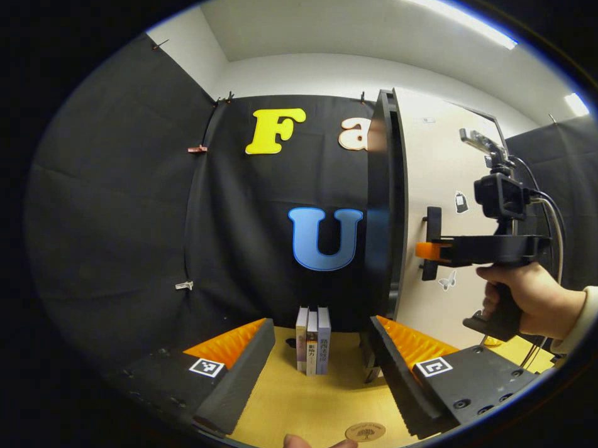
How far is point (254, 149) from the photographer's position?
0.872m

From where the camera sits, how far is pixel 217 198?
852 mm

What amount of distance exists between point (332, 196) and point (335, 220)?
4.63 inches

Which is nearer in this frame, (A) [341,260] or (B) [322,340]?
(B) [322,340]

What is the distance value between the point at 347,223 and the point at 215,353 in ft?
2.521

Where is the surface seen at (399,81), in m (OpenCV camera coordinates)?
(0.593, -1.034, 0.836)

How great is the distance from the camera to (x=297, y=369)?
511 millimetres

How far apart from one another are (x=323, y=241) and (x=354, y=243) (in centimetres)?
13.1

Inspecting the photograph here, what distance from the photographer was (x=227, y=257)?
2.808ft

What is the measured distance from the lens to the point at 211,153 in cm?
85.8

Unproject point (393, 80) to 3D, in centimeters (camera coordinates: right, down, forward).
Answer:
(55.4, -104.2, 84.5)

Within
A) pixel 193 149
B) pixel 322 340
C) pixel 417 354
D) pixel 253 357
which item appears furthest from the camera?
pixel 193 149

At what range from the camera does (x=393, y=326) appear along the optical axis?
0.117 m

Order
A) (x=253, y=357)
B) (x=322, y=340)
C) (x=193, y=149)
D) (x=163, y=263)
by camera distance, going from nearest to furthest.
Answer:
(x=253, y=357) → (x=322, y=340) → (x=163, y=263) → (x=193, y=149)

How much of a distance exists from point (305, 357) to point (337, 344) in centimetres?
25.6

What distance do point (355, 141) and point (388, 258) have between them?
724 millimetres

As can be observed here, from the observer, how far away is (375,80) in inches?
34.19

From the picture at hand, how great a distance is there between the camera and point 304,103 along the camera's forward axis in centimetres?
87.9

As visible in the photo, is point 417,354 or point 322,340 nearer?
point 417,354

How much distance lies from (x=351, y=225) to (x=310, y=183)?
0.271 meters

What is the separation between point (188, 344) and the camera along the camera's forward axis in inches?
26.05

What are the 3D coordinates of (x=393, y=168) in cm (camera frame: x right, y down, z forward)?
(19.6, -13.3, 37.2)

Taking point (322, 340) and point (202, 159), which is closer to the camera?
point (322, 340)
